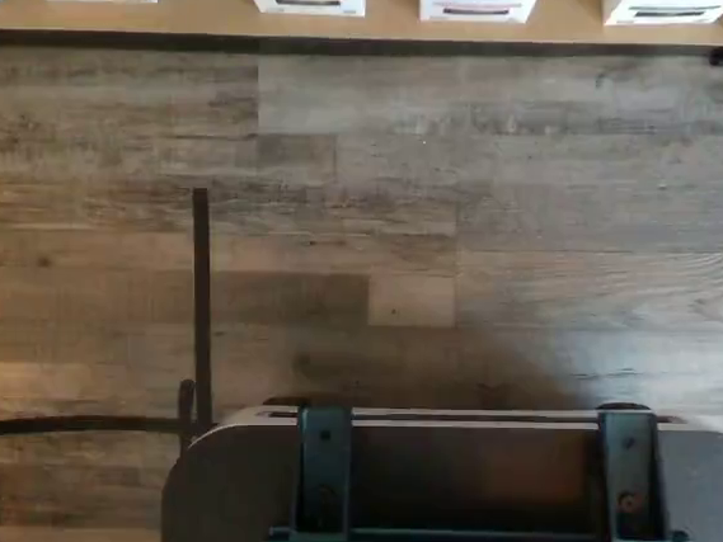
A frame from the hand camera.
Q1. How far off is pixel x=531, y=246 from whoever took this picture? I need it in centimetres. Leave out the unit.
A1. 93.5

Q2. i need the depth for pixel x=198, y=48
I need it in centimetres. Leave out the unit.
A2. 96.4

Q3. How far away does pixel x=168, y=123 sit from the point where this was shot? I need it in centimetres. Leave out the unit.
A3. 96.9

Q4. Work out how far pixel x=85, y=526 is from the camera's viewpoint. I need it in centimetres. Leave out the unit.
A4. 97.2

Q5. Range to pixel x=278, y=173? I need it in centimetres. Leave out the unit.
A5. 95.9

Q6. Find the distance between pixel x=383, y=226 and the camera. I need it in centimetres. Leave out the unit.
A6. 94.8

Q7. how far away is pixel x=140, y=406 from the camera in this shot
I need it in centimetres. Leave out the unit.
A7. 96.8

